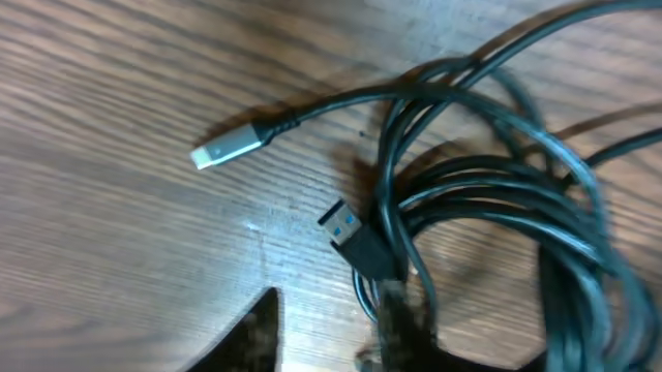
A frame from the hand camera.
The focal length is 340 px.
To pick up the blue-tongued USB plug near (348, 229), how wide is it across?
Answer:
1.7 cm.
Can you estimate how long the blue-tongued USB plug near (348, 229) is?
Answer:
4.0 cm.
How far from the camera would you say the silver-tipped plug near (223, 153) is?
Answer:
12.5 cm.
